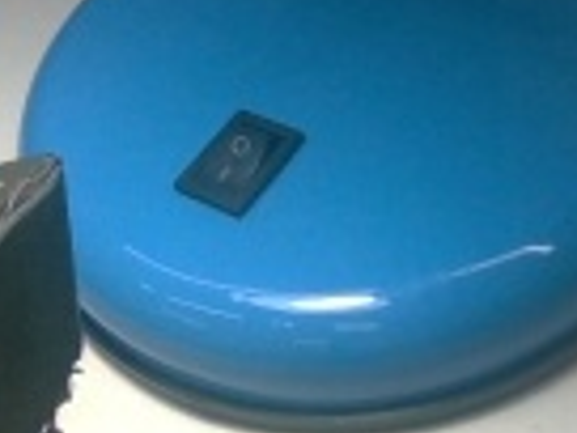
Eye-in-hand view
Not the pixel distance, the real one: how far is the black rocker switch at pixel column 239, row 159 from the point at column 286, row 286?
a. 4.7 cm b. 2.8 cm c. 1.7 cm

b.

How far away does the point at column 523, row 87 sit from the point where this was shot?
a. 26.8 cm b. 42.6 cm c. 16.8 cm

c.

Which is at less depth: the point at column 422, row 235 or the point at column 61, row 99?
a. the point at column 61, row 99 b. the point at column 422, row 235

b.

Guess how far the black rocker switch at pixel column 239, row 159 is from the lens.
a. 7.8 cm b. 11.4 cm c. 16.9 cm

c.

What's the camera's distance to the point at column 286, row 286?
a. 15.4 cm b. 33.2 cm

a.

